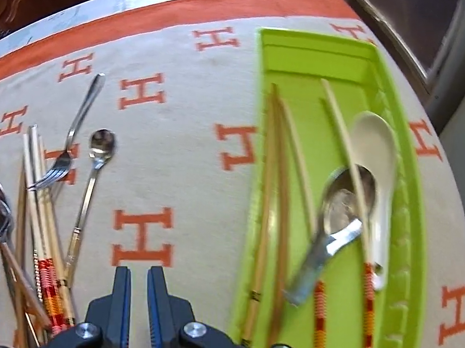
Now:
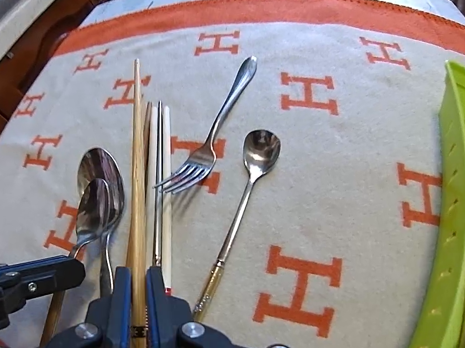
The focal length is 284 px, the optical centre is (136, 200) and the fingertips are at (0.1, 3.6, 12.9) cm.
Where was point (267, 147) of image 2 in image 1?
[105, 141]
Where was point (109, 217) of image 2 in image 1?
[1, 222]
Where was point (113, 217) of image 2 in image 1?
[5, 221]
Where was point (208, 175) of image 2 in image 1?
[67, 173]
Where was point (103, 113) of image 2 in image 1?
out of view
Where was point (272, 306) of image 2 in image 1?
[124, 252]
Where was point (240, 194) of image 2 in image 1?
[88, 180]
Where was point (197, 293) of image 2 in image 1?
[65, 255]
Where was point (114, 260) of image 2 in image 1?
[13, 249]
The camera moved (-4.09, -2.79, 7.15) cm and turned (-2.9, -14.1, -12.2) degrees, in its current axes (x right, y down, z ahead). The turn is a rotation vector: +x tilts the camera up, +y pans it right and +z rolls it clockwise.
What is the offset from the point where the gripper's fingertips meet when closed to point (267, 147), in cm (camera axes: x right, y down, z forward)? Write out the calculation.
In image 1: (105, 141)
Lens distortion: too large to triangulate
Estimated depth ≈ 17.1 cm
Right of the camera ≈ 8.6 cm
Down from the camera ≈ -3.5 cm
Offset = (right, down, depth) − fingertips = (8.6, -3.5, 17.1) − (0.1, 3.6, 12.9) = (8.5, -7.1, 4.2) cm
Between the fingers? no
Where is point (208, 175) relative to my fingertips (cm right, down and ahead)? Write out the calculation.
In image 1: (67, 173)
Lens distortion: small
Without the rotation = (67, 173) rotated by (2.9, 14.1, 12.2) degrees = (146, 153)
Disparity in x = 146 − 208 = -62 px
Pixels from centre = 146 − 136 = 10 px
Depth = (focal length × move right − pixels from centre × move ahead) / disparity = (284 × (-4.09) − 10 × 7.15) / (-62) = (-1161.56 − 71.5) / (-62) = -1233.06 / (-62) = 19.9 cm
Right of the camera = (x − centre x) × depth / focal length = (208 − 136) × 19.9 / 284 = 5.0 cm
Down from the camera = (y − centre y) × depth / focal length = (175 − 200) × 19.9 / 284 = -1.8 cm
Offset = (right, down, depth) − fingertips = (5.0, -1.8, 19.9) − (0.1, 3.6, 12.9) = (4.9, -5.4, 7.0) cm
Between the fingers? no
